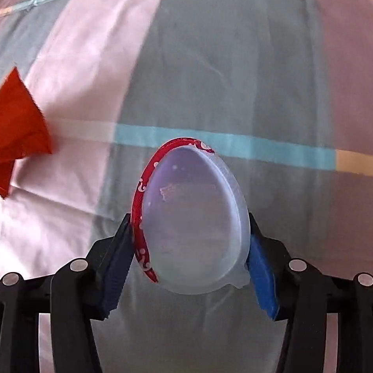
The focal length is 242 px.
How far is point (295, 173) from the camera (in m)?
0.146
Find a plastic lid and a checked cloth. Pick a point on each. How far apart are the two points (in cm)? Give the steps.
Plastic lid: at (193, 216), depth ≈ 10.4 cm
Checked cloth: at (272, 43), depth ≈ 17.2 cm
Difference across the image ≈ 13.6 cm
Depth difference = 17.2 − 10.4 = 6.8 cm
Total distance = √(difference across the image² + depth difference²) = √(13.6² + 6.8²) = 15.2 cm
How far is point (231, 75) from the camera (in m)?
0.170
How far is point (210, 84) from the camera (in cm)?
17.1
